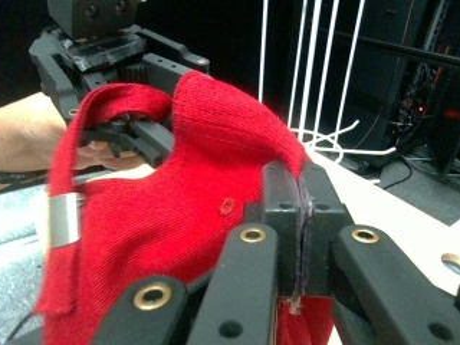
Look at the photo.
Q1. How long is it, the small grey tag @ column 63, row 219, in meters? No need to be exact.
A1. 0.02 m.

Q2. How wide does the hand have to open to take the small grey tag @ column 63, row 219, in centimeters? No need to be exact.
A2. 1 cm.

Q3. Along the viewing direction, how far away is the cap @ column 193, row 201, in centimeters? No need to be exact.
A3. 12 cm.

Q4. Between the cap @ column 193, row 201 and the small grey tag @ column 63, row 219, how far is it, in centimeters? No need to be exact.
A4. 5 cm.

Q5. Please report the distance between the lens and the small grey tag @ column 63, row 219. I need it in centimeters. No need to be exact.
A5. 12 cm.

